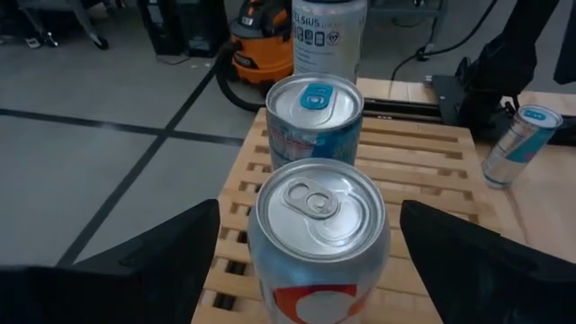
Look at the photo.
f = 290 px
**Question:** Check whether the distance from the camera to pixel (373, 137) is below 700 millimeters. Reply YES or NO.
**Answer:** YES.

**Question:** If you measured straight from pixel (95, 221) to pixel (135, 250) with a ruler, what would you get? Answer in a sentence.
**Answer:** A string stretched from pixel (95, 221) to pixel (135, 250) would measure 1758 millimeters.

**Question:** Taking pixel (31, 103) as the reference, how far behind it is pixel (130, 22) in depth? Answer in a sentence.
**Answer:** Taking pixel (31, 103) as the reference, pixel (130, 22) is farther away by 1140 millimeters.

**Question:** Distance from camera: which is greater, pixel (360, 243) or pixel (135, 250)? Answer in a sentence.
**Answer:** Depth comparison of pixel (360, 243) and pixel (135, 250): the farther is pixel (360, 243).

